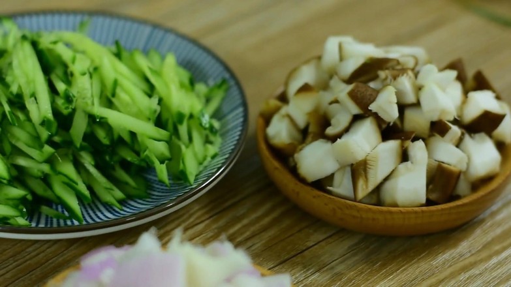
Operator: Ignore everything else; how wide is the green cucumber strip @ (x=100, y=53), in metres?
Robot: 0.007 m
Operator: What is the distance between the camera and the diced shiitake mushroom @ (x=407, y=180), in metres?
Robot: 0.308 m
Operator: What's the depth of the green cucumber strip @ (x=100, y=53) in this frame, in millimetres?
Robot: 350 mm
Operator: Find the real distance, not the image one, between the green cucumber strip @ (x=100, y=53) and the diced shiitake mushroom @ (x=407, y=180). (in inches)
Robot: 5.0 in
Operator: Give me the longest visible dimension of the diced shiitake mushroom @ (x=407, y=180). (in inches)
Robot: 0.9 in
